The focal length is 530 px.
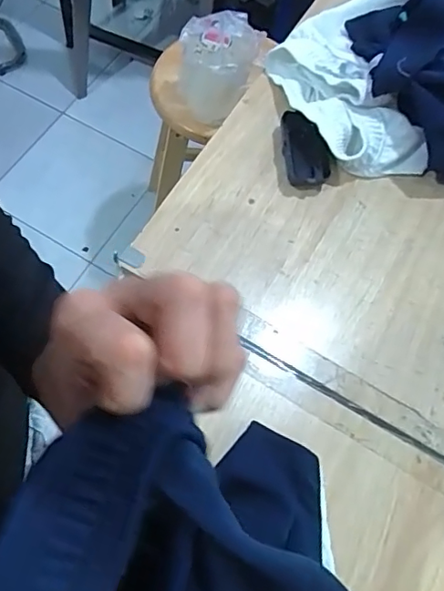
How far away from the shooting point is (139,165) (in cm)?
163.4

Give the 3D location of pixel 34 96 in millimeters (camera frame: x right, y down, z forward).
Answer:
(-679, -720, 1761)

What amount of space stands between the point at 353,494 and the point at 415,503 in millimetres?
56

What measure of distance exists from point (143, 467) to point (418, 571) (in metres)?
0.42

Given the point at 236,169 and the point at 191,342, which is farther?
the point at 236,169

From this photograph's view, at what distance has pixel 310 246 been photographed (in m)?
0.63

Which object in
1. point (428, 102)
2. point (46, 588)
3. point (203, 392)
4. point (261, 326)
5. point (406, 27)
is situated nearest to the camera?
point (46, 588)

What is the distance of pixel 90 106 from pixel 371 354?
1505mm

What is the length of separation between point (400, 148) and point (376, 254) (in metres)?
0.14

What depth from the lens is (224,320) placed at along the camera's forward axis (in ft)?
0.73

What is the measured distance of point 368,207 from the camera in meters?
0.67

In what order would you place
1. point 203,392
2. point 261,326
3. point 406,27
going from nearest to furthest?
point 203,392
point 261,326
point 406,27

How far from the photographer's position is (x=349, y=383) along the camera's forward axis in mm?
580

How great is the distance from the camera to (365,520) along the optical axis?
534 mm

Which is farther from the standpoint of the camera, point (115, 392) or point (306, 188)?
point (306, 188)

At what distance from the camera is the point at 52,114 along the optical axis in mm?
1747

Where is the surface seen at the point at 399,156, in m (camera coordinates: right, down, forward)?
(0.214, -0.176, 0.676)

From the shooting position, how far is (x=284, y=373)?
573 mm

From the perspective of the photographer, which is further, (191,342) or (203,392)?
(203,392)

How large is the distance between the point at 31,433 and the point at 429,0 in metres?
0.70

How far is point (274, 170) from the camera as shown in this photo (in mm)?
670

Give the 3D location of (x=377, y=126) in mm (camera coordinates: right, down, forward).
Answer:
(188, -213, 670)

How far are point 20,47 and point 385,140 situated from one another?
165.6 cm
